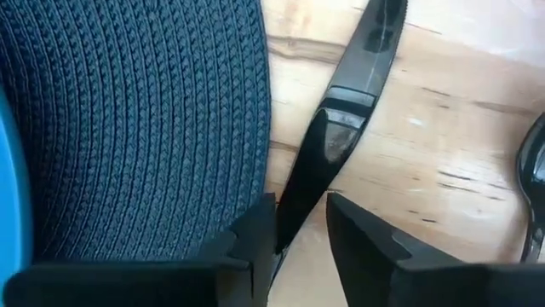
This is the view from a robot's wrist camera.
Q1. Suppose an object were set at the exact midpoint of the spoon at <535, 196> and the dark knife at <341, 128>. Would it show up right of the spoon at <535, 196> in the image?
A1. no

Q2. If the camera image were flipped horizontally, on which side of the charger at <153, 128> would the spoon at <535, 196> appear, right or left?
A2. left

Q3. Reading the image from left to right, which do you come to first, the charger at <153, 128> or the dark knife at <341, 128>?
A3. the charger

